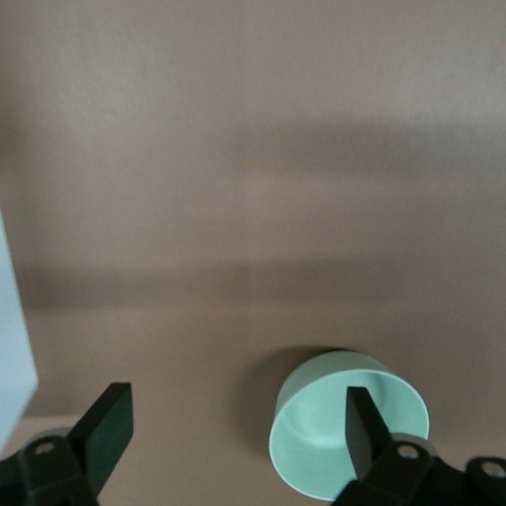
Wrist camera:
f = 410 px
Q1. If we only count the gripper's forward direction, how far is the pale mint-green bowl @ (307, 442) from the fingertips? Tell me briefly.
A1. Roughly 173 mm ahead of the tips.

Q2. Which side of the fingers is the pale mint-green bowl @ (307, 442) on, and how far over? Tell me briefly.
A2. Looks like 46 mm right.

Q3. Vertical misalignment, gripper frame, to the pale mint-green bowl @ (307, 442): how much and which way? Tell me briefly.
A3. Approximately 111 mm down.

